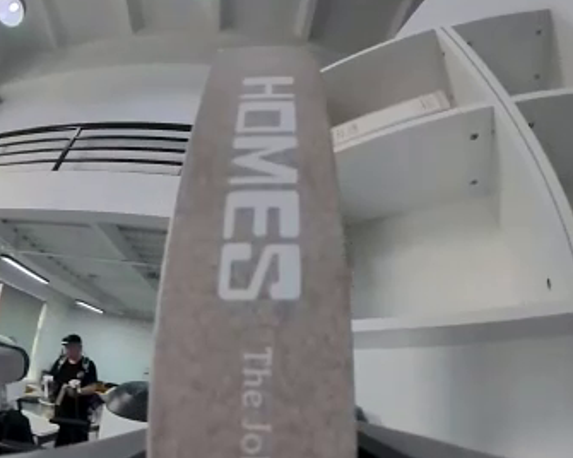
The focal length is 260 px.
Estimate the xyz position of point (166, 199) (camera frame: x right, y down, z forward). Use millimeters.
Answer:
(-1045, -295, 2195)

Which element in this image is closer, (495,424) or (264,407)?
(264,407)

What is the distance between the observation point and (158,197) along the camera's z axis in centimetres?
218.5

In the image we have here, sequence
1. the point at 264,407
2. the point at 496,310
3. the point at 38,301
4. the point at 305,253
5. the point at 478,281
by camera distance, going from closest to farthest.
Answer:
the point at 264,407 → the point at 305,253 → the point at 496,310 → the point at 478,281 → the point at 38,301

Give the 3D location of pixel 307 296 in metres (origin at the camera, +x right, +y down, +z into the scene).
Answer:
(0.005, 0.016, 0.061)

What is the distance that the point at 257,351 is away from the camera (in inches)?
2.10

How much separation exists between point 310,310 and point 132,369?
738.9 cm

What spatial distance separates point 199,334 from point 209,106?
84 millimetres

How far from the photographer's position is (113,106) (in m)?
2.930

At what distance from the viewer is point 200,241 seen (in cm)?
6.8

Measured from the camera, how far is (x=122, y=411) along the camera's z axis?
751 millimetres

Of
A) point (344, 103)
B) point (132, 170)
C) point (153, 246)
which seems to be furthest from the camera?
point (153, 246)

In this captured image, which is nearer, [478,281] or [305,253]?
[305,253]

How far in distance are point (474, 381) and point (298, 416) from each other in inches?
35.88

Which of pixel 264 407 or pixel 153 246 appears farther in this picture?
pixel 153 246

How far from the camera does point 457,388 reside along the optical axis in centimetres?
65.9

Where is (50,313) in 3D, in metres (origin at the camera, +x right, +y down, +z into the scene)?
(-6.574, 1.965, 5.314)

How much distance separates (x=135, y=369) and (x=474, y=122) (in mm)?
7403

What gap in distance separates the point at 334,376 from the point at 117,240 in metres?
3.248

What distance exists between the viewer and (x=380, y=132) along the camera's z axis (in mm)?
441

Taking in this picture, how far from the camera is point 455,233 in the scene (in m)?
0.513

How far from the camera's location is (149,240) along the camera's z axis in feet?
9.337

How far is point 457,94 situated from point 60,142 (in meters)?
3.918
